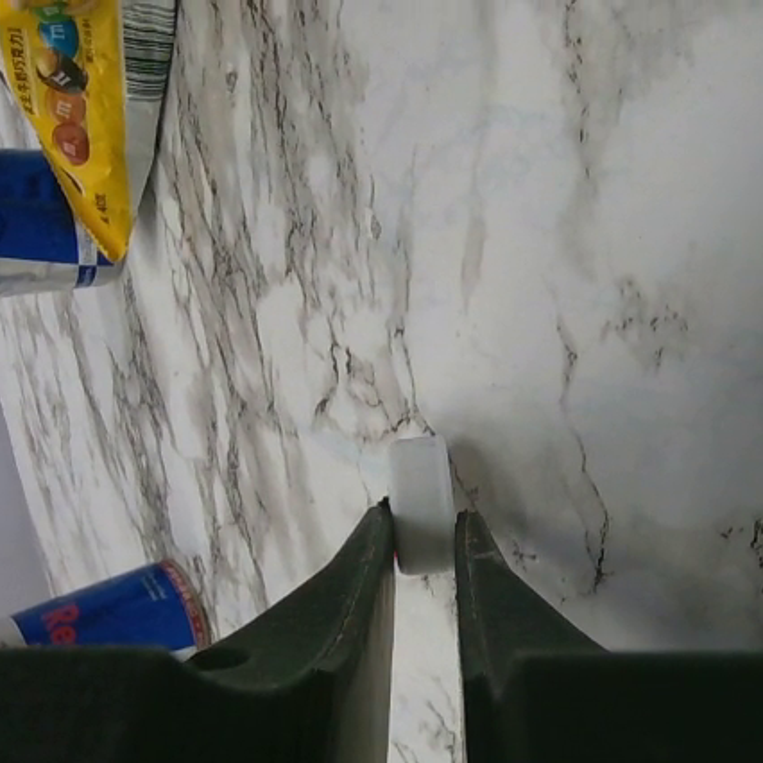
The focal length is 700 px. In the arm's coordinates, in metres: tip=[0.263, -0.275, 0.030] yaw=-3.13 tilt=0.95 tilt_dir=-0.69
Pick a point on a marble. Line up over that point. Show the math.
Marble: pixel (679, 255)
Going straight down, the gripper lands at: (429, 526)
Error right in the image ~ 0.045 m
Error up in the image ~ 0.057 m
Image right, in the arm's axes = (cos(yaw), sin(yaw)) = (cos(-3.13), sin(-3.13)) = (-1.000, -0.012)
Image up, in the arm's axes = (-sin(yaw), cos(yaw)) = (0.012, -1.000)
Move = error right * image right + error up * image up = 0.045 * (-1.000, -0.012) + 0.057 * (0.012, -1.000) = (-0.044, -0.058) m
Goal = tip + move = (0.263, -0.275) + (-0.044, -0.058) = (0.219, -0.333) m
Length of the move = sqrt((-0.044)**2 + (-0.058)**2) = 0.073 m
Lined up before the move (within 0.02 m)? 0.073 >= 0.02, so no
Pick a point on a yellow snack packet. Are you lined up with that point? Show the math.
Yellow snack packet: pixel (83, 63)
Going straight down, the gripper lands at: (429, 526)
Error right in the image ~ -0.137 m
Error up in the image ~ 0.106 m
Image right, in the arm's axes = (cos(yaw), sin(yaw)) = (cos(-3.13), sin(-3.13)) = (-1.000, -0.012)
Image up, in the arm's axes = (-sin(yaw), cos(yaw)) = (0.012, -1.000)
Move = error right * image right + error up * image up = -0.137 * (-1.000, -0.012) + 0.106 * (0.012, -1.000) = (0.138, -0.104) m
Goal = tip + move = (0.263, -0.275) + (0.138, -0.104) = (0.401, -0.379) m
Length of the move = sqrt(0.138**2 + (-0.104)**2) = 0.173 m
Lined up (within 0.02 m)? 0.173 >= 0.02, so no
